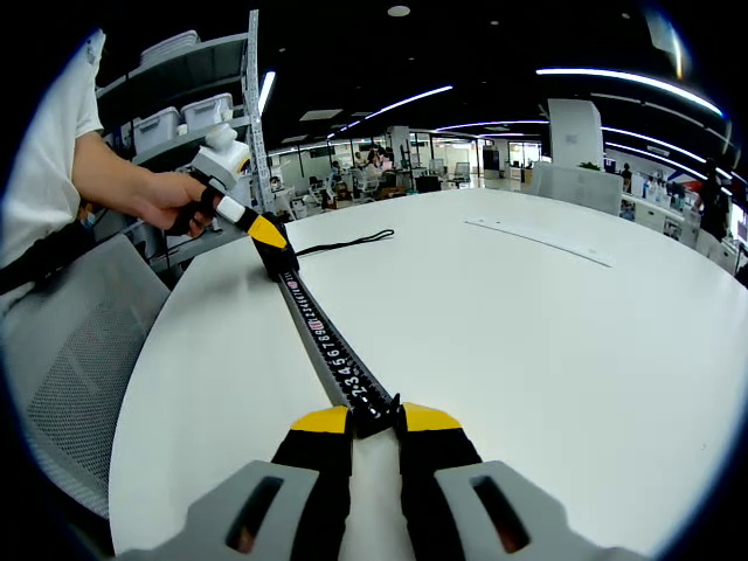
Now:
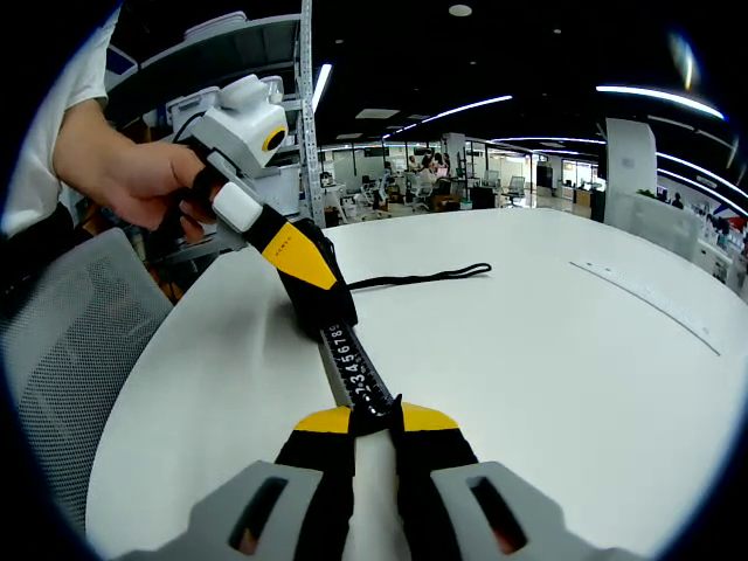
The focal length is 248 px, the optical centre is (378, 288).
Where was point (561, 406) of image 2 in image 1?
[417, 288]
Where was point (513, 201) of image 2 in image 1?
[459, 186]
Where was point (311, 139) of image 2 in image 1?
[260, 150]
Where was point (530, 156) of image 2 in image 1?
[475, 141]
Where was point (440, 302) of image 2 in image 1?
[354, 254]
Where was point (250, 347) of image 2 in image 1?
[240, 293]
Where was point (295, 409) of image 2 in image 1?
[270, 307]
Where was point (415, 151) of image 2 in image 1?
[360, 147]
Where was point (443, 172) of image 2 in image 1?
[388, 165]
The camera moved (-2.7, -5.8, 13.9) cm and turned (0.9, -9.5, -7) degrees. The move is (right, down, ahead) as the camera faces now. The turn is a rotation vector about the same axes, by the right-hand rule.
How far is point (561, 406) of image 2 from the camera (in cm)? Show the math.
Match in image 1: (417, 288)
Lens distortion: too large to triangulate
Depth by eye: about 10.3 cm
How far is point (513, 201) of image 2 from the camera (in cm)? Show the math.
Match in image 1: (459, 186)
Lens distortion: too large to triangulate
Depth by eye: about 461.5 cm
